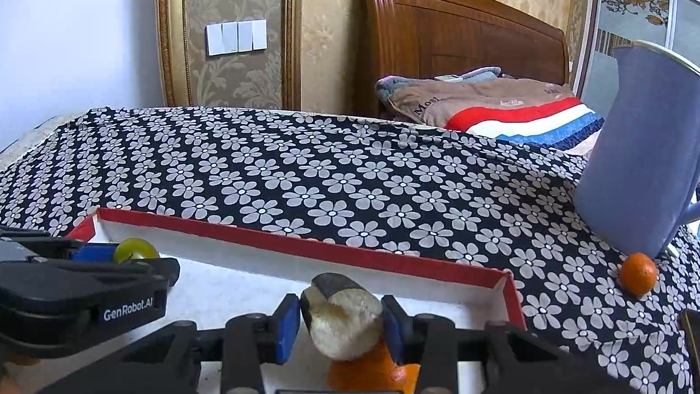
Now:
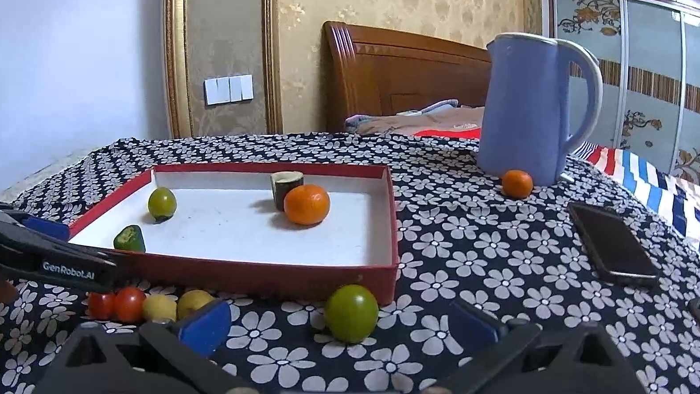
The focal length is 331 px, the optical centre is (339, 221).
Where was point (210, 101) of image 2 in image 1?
[212, 51]
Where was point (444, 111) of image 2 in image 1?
[487, 80]
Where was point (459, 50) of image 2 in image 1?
[506, 13]
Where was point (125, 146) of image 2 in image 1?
[96, 120]
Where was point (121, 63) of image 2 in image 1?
[104, 7]
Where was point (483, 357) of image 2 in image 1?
on the gripper
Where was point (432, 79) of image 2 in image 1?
[476, 42]
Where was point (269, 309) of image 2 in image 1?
out of view
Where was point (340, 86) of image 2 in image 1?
[374, 39]
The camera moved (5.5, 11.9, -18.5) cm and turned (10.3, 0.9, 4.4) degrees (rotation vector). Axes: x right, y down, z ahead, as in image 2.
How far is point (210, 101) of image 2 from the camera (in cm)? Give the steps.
In image 1: (212, 51)
Lens distortion: too large to triangulate
Estimated depth ≈ 101.7 cm
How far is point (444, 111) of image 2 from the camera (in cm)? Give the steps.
In image 1: (487, 80)
Lens distortion: too large to triangulate
Estimated depth ≈ 142.0 cm
